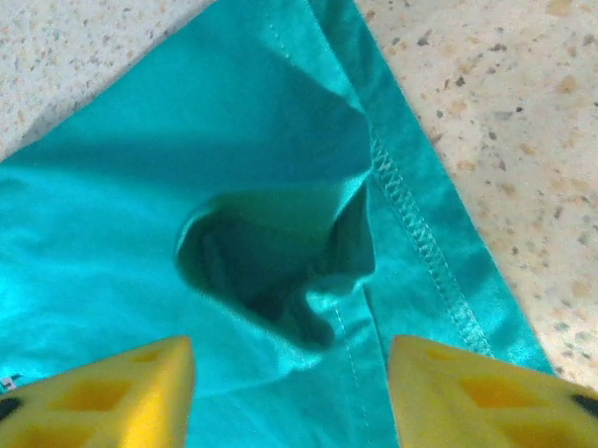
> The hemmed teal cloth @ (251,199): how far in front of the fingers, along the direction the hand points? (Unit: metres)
0.035 metres
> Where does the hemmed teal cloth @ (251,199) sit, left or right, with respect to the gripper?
Left
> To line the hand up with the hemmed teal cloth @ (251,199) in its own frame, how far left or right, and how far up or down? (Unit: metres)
Left by 0.011 metres, up by 0.025 metres
